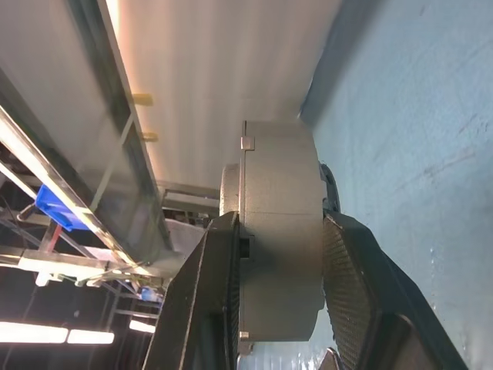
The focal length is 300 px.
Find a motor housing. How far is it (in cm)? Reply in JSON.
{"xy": [281, 263], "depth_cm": 8.9}
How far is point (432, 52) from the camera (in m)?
0.251
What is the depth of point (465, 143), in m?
0.198
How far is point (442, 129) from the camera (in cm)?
22.4
